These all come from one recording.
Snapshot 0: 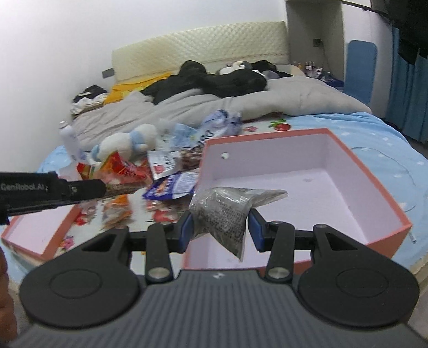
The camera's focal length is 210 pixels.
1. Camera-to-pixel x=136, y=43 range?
1.65 meters
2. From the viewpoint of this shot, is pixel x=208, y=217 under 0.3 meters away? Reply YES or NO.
YES
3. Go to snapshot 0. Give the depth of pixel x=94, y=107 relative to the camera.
1.68 meters
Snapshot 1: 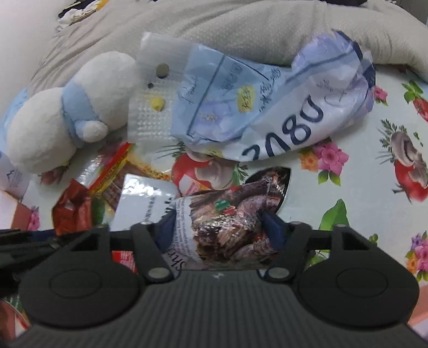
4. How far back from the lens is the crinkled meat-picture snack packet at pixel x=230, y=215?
0.13 meters
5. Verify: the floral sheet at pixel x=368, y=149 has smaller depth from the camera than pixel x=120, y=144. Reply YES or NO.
YES
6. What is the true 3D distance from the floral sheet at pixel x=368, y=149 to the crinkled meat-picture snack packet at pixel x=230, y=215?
0.19 meters
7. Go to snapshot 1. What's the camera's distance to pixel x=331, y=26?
0.22 meters
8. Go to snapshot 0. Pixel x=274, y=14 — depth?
1.54 meters
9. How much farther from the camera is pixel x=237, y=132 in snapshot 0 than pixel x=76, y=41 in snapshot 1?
0.29 meters
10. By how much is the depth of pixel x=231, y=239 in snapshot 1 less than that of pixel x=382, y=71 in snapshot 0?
1.25 meters
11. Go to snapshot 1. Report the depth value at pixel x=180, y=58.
0.23 meters
